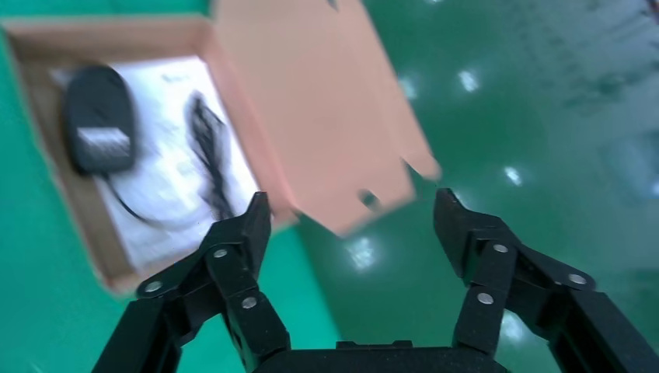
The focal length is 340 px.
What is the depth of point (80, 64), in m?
0.333
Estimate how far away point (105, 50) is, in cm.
34.3
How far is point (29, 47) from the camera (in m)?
0.302
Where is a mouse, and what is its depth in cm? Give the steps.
Position in the image: (99, 113)
Edge pixels: (94, 65), (105, 174)
Span in pixels = √((105 - 94)² + (174 - 65)²) = 110 px
Physical span ≈ 10.5 cm
Distance = focal length · physical span / span in pixels = 340 · 10.5 / 110 = 32.5 cm
